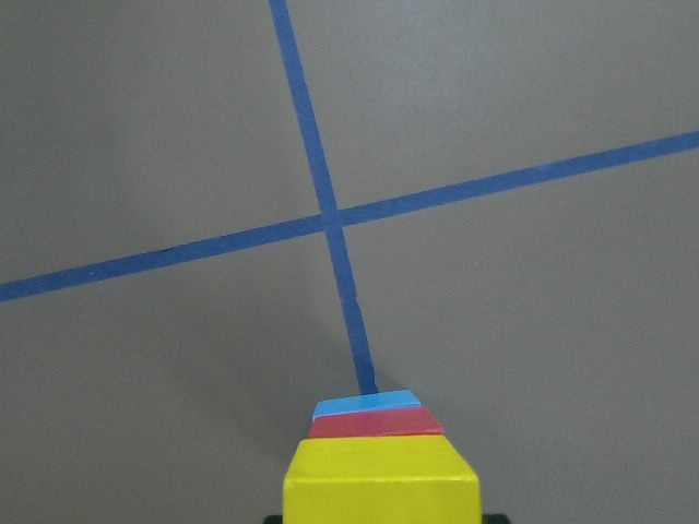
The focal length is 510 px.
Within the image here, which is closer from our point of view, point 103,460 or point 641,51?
point 103,460

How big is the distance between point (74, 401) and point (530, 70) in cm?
31.4

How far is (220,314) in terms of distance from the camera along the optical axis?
0.911 feet

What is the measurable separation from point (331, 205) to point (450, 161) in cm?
7.2

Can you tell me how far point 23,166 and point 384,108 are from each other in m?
0.207

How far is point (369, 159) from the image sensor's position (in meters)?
0.287

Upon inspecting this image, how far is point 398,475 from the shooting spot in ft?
0.457

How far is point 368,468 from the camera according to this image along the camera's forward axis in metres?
0.145

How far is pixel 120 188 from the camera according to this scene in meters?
0.284

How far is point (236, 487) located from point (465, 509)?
169 mm

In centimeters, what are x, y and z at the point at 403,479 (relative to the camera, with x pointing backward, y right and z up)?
(-13.8, 1.5, -5.9)

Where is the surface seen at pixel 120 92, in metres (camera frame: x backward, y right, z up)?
(-0.289, -0.131, 0.098)

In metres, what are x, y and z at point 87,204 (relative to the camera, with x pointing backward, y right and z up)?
(-0.283, -0.146, 0.033)

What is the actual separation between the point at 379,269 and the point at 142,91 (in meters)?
0.169

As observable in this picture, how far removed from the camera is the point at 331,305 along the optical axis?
0.279m

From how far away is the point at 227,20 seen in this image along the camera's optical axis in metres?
0.294

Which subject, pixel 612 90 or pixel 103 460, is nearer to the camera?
pixel 103 460

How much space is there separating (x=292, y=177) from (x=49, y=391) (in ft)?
0.576

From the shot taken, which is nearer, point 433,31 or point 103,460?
point 103,460

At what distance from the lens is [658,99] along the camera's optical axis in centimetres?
29.1

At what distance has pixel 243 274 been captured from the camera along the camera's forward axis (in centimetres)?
28.0
